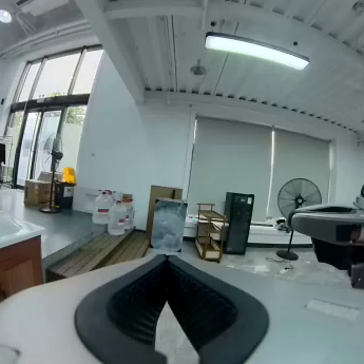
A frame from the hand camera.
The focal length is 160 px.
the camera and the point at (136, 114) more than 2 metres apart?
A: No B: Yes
B
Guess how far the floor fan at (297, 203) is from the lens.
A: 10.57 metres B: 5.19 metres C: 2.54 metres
C
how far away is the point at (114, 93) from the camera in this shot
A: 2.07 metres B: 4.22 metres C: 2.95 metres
C
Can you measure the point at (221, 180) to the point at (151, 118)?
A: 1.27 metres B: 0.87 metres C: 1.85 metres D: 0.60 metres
C
